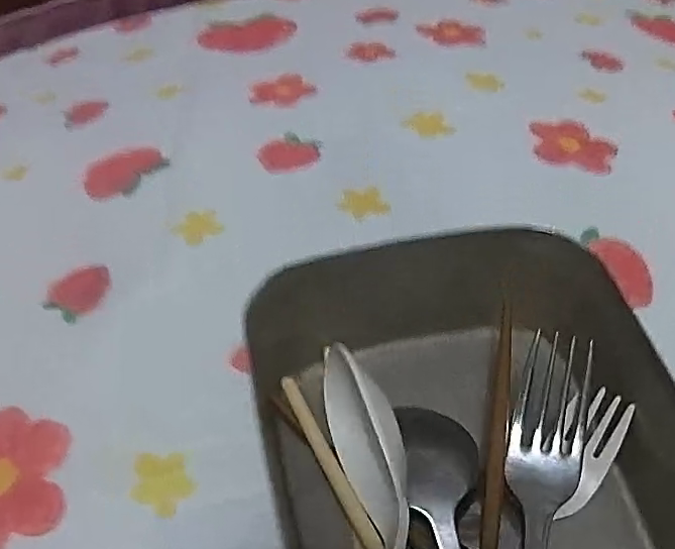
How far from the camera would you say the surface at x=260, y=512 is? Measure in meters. 0.20 meters.
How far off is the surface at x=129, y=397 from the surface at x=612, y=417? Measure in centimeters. 18 centimeters.
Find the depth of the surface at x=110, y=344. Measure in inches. 10 inches.
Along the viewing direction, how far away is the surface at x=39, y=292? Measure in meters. 0.29 meters.
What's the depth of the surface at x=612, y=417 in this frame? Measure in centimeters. 19 centimeters.
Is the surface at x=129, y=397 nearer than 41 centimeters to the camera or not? Yes.
